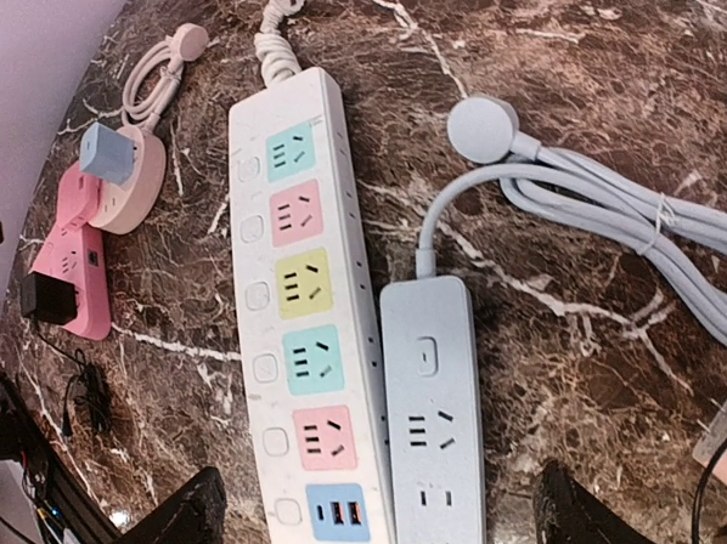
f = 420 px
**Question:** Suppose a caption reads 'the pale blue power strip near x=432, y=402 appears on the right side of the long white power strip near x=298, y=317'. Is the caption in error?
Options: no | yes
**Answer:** no

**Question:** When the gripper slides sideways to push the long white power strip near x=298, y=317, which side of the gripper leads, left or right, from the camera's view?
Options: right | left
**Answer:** left

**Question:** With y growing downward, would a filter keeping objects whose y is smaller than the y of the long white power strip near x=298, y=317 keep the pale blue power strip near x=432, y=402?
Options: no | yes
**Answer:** no

